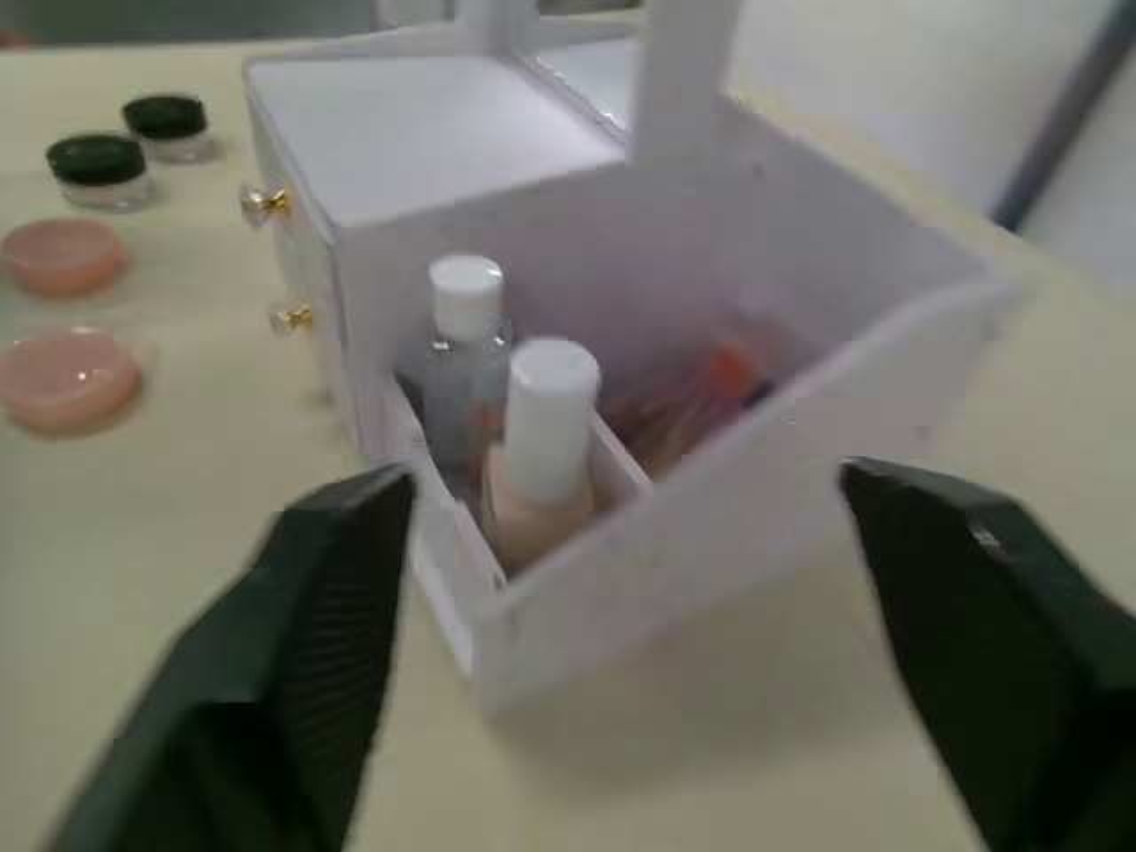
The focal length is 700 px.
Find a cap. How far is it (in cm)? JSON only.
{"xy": [554, 373], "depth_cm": 18.4}
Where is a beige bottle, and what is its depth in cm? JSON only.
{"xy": [538, 501], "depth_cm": 20.3}
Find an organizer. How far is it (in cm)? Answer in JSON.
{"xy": [574, 151], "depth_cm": 26.3}
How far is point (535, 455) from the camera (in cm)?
19.4
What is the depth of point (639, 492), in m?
0.209
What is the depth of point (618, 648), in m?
0.255
